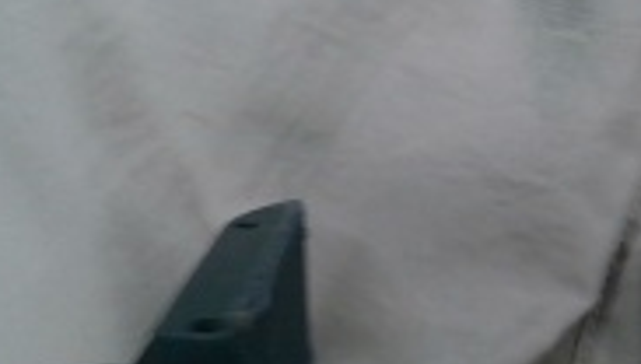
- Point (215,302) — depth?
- 7 centimeters
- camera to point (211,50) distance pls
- 13 centimeters
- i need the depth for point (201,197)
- 11 centimeters
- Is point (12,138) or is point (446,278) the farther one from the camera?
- point (12,138)
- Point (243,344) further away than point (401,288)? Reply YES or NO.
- NO
